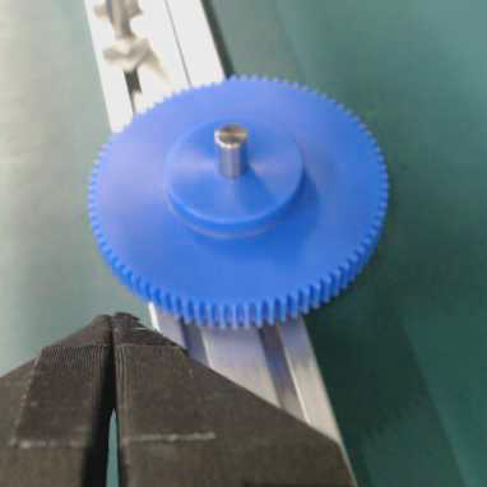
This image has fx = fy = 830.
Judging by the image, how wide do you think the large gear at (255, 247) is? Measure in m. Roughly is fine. 0.12 m.
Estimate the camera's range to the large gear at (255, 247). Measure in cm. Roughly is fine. 31 cm.
